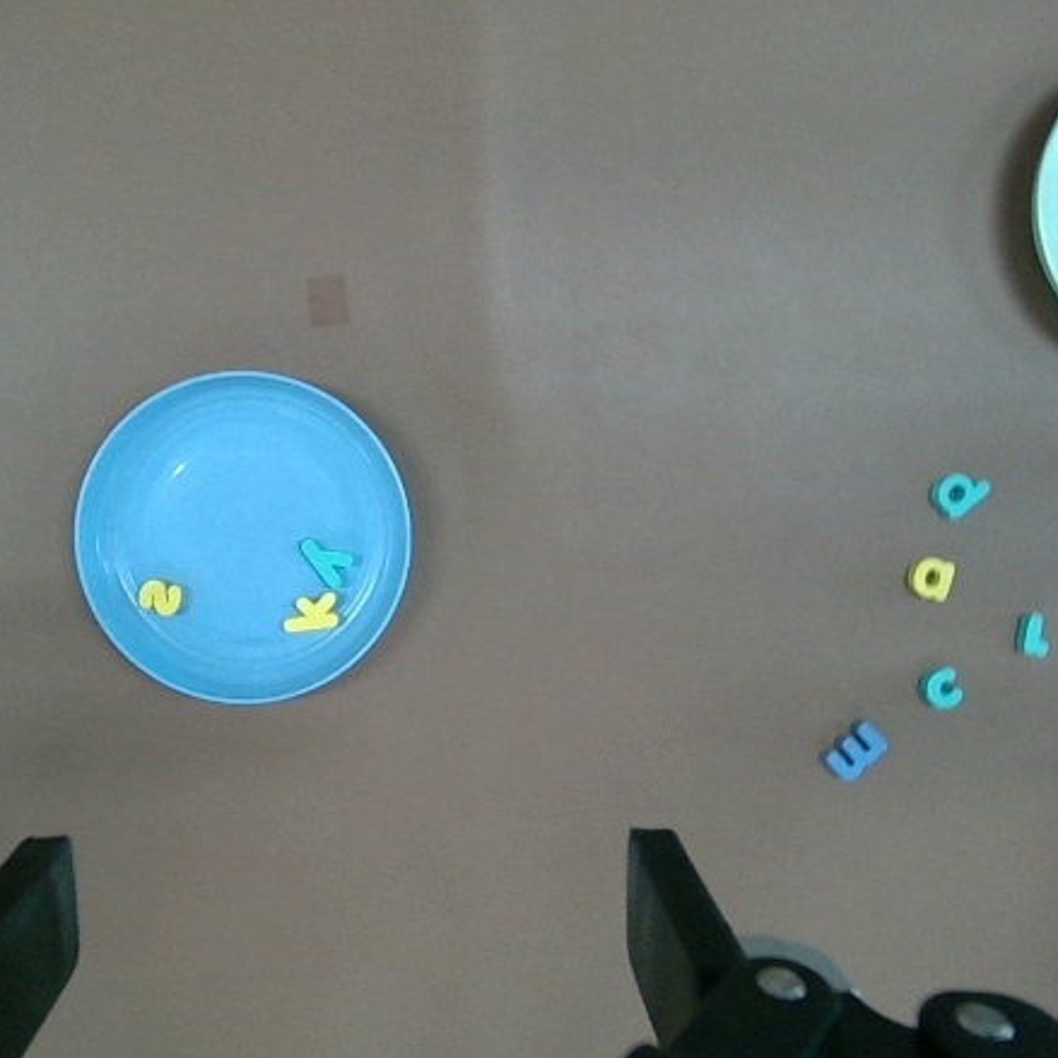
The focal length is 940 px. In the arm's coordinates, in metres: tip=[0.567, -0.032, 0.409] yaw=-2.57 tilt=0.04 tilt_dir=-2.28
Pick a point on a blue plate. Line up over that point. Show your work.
Blue plate: pixel (244, 521)
Spot straight below the gripper: (375, 547)
Gap right in the image ≈ -0.080 m
Gap up in the image ≈ 0.018 m
Image right, in the arm's axes = (cos(yaw), sin(yaw)) = (cos(-2.57), sin(-2.57)) = (-0.841, -0.541)
Image up, in the arm's axes = (-sin(yaw), cos(yaw)) = (0.541, -0.841)
Move = gap right × image right + gap up × image up = -0.080 × (-0.841, -0.541) + 0.018 × (0.541, -0.841) = (0.077, 0.028) m
Goal = tip + move = (0.567, -0.032) + (0.077, 0.028) = (0.644, -0.004) m
Length of the move = √(0.077² + 0.028²) = 0.082 m
Lined up already (within 0.02 m)? 0.082 ≥ 0.02, so no
